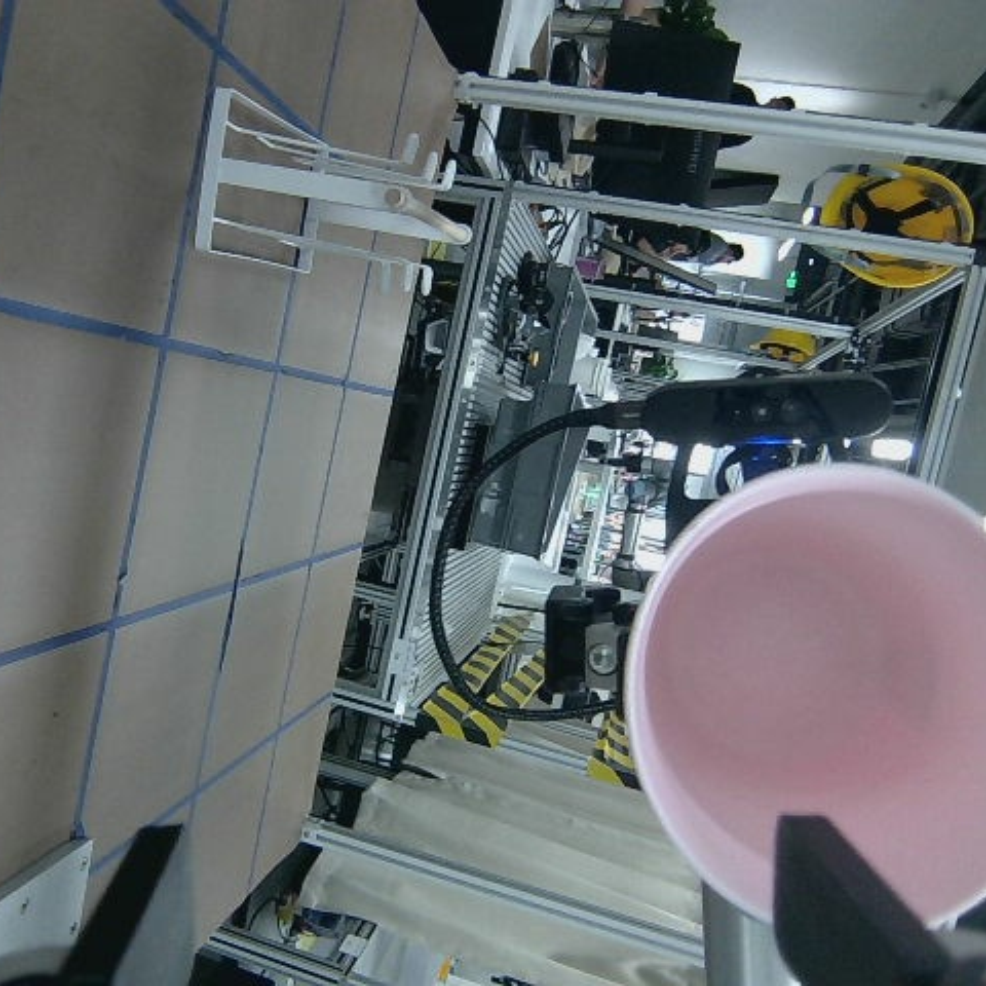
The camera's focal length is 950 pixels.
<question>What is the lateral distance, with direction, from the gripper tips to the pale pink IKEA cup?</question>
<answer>101 millimetres to the right.</answer>
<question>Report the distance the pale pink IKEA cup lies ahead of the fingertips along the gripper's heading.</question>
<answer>90 millimetres.</answer>
